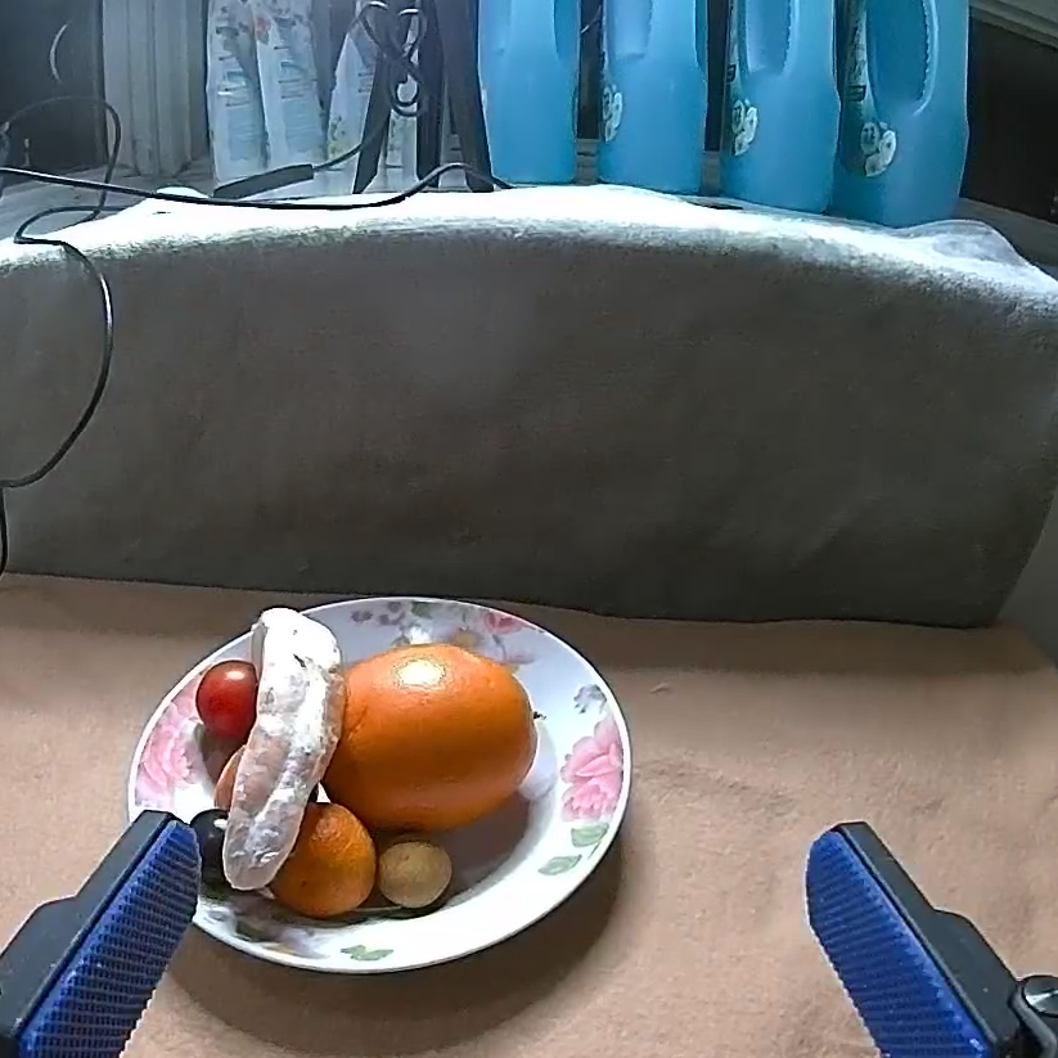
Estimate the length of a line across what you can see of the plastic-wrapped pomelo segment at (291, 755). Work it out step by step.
True size ≈ 2.5 cm
Opposite edges: (242, 746), (328, 762)
Size in pixels = √((328 - 242)² + (762 - 746)²) = 87 px
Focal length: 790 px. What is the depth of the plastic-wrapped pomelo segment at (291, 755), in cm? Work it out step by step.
Distance from the camera = focal length · true size / size in pixels = 790 · 2.5 / 87 = 22.7 cm
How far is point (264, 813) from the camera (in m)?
0.210
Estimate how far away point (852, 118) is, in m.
0.452
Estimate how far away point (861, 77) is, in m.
0.436
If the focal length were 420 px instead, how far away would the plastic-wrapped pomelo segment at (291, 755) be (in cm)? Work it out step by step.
Distance from the camera = focal length · true size / size in pixels = 420 · 2.5 / 87 = 12.1 cm
